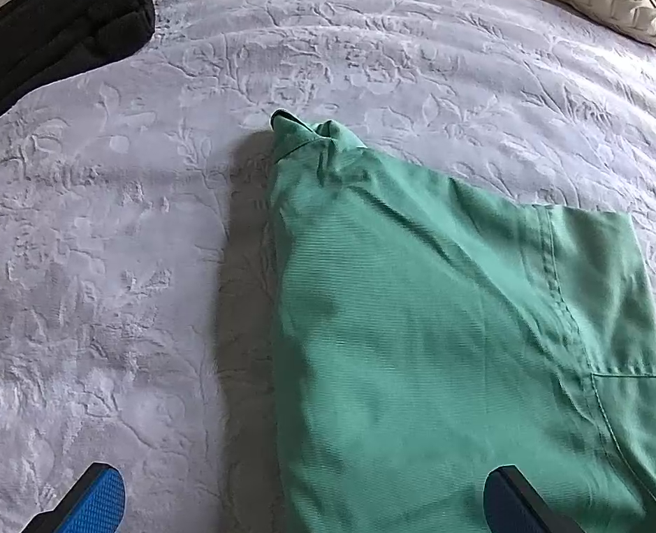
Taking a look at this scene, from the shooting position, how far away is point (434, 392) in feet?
0.676

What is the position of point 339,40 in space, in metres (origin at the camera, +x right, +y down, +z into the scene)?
(0.014, -0.219, 0.372)

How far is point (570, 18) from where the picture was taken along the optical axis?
42.6 centimetres

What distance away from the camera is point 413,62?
357 millimetres

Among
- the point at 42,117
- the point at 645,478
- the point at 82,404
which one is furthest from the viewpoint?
the point at 42,117

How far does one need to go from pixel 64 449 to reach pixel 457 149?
0.359 meters

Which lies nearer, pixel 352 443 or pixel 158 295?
pixel 352 443

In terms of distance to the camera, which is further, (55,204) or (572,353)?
(55,204)

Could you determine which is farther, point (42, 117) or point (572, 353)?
point (42, 117)

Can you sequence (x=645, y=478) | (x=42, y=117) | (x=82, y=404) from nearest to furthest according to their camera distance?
(x=645, y=478)
(x=82, y=404)
(x=42, y=117)

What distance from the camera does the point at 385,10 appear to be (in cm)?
39.7

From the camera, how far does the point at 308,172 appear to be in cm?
26.8

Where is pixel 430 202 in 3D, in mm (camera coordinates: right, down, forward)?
(63, -41, 256)

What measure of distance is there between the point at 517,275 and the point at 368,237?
0.307 ft

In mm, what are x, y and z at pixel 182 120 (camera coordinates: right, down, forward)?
(-122, -131, 342)

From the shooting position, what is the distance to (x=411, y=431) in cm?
19.6

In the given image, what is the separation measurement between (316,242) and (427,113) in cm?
17.2

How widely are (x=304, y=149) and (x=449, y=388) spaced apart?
173 mm

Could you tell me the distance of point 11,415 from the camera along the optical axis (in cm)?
23.4

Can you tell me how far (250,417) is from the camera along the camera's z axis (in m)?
0.244

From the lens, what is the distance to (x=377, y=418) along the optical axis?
7.83 inches

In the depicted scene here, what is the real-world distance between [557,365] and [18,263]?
1.285 feet

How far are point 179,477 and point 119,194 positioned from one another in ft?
0.725
